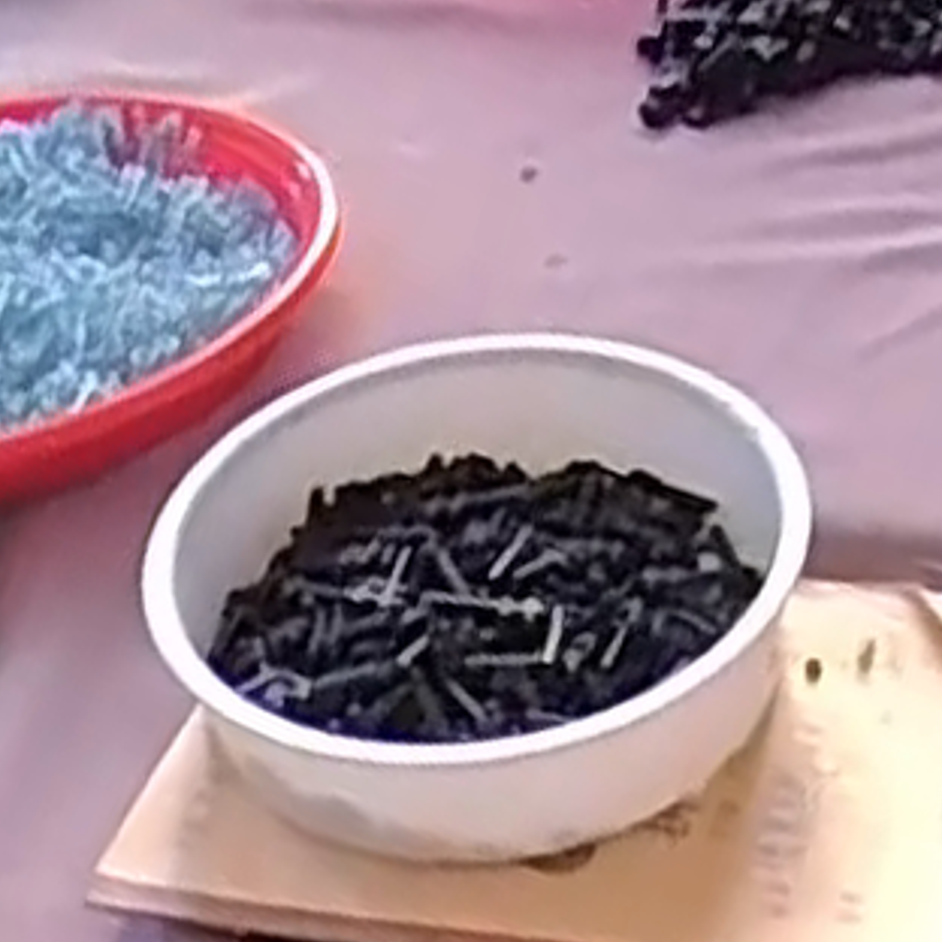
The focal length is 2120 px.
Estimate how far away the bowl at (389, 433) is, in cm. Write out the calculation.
Edge pixels: (138, 581), (801, 581)
Actual span ≈ 17.2 cm
Apparent span = 801 - 138 = 663 px
Depth = focal length × actual span / apparent span = 2120 × 17.2 / 663 = 55.0 cm
